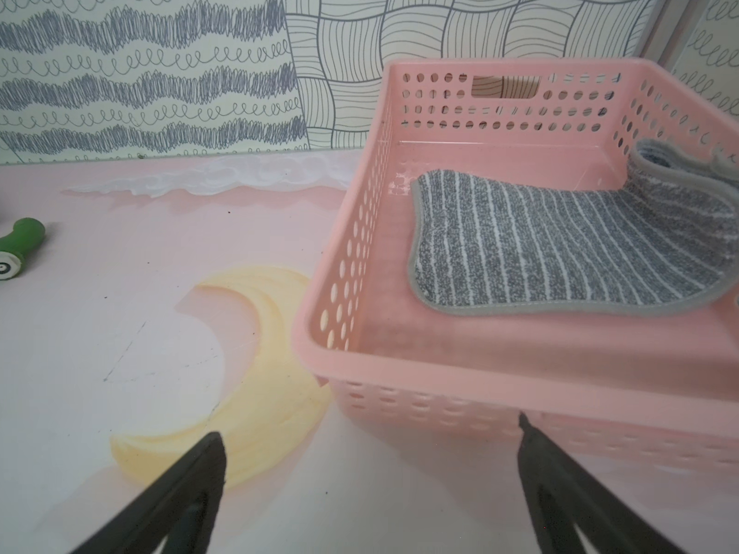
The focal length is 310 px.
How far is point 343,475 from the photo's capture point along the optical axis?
0.163 meters

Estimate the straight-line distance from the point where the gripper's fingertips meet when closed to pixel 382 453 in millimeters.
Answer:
83

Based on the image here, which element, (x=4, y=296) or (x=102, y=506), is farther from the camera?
(x=4, y=296)

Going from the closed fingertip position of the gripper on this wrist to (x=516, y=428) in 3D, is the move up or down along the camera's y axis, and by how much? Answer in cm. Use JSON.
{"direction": "down", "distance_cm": 2.3}

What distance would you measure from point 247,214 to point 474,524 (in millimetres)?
293

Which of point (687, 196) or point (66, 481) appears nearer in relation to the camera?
point (66, 481)

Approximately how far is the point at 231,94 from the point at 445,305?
39.9 centimetres

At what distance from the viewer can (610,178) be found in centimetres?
31.3

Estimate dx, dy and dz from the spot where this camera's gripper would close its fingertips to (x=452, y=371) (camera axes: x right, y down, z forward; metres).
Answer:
(0.029, -0.018, 0.015)

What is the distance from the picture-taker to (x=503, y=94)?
378 millimetres

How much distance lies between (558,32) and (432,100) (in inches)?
6.57

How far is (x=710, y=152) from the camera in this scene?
0.735 feet

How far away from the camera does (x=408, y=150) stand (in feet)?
1.239

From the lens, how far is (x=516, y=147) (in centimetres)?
37.1

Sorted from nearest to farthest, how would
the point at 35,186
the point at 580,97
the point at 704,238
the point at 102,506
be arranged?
the point at 102,506, the point at 704,238, the point at 580,97, the point at 35,186

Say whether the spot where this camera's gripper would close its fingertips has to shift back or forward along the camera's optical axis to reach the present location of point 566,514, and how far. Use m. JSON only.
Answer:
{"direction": "back", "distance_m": 0.021}

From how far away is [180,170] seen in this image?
38.7 cm

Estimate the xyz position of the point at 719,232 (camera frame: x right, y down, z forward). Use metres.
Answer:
(0.210, -0.025, 0.186)

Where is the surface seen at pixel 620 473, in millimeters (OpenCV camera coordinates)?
(126, 93, 158)

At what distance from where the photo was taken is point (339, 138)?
0.415 meters

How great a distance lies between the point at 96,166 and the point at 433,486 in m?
0.518

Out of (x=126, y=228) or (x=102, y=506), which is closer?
(x=102, y=506)

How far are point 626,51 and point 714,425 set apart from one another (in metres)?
0.455

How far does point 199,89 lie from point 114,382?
370 mm

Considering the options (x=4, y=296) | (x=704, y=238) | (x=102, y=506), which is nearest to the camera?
(x=102, y=506)

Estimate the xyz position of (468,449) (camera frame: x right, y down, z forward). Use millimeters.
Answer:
(53, 87, 168)

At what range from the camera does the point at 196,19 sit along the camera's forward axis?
361 mm
